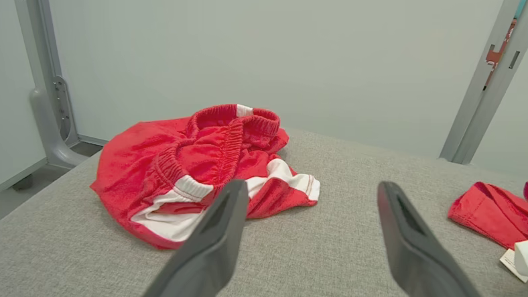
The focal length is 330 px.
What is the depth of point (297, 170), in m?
0.36
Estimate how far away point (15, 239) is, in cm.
24.6
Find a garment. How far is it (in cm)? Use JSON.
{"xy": [169, 161], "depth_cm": 23.7}
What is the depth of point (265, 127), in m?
0.32
